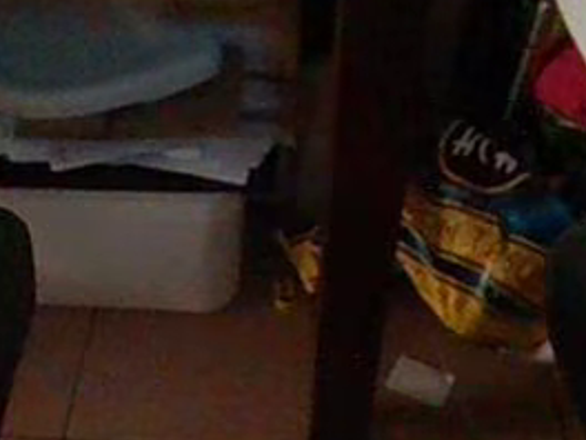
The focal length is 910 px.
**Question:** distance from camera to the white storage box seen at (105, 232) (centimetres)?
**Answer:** 96.7

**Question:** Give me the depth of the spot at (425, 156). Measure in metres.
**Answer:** 0.946

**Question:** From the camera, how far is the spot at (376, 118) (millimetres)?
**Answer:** 631

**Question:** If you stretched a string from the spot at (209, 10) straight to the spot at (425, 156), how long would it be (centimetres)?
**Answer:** 29.4

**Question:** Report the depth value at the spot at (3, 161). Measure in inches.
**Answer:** 36.4

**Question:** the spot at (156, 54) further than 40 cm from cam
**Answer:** Yes.

